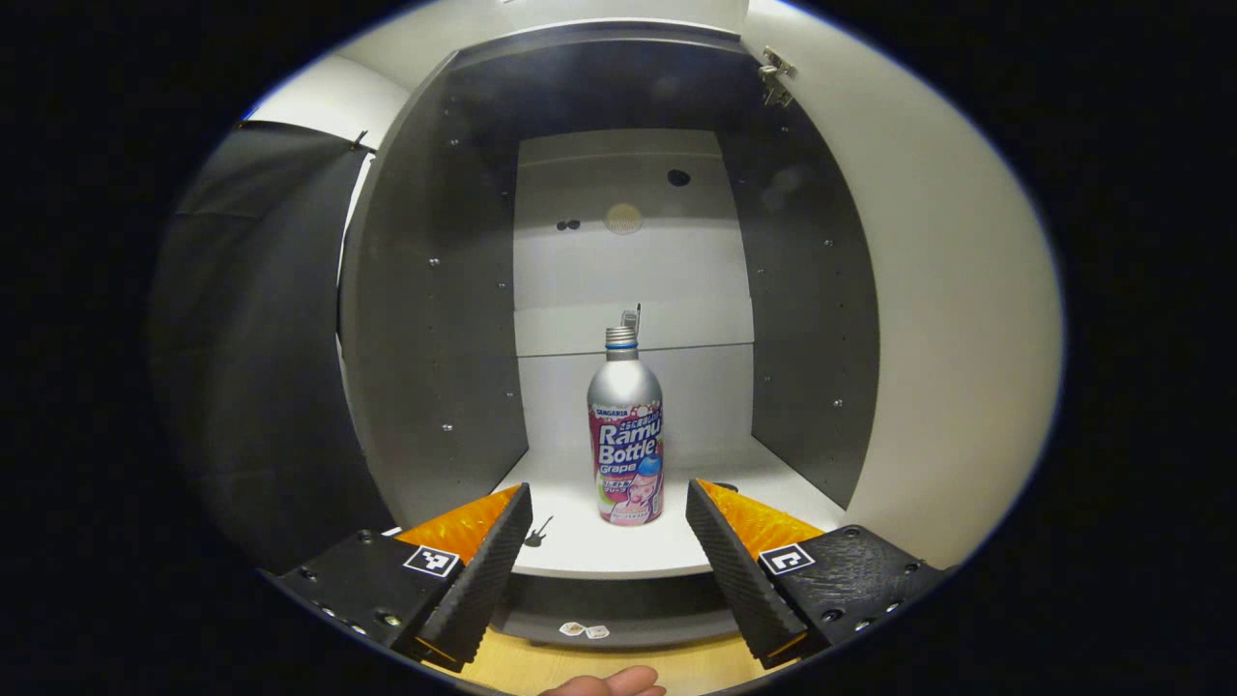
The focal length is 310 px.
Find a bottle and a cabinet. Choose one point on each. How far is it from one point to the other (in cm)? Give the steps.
Bottle: pixel (625, 434), depth ≈ 21.6 cm
Cabinet: pixel (434, 290), depth ≈ 21.9 cm
Offset in the image plane ≈ 20.1 cm
Depth offset = 21.9 - 21.6 = 0.3 cm
Total distance = sqrt(offset in the image plane^2 + depth offset^2) = sqrt(20.1^2 + 0.3^2) = 20.1 cm
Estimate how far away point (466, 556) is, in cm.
7.1
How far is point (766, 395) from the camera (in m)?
0.360
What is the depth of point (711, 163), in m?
0.398
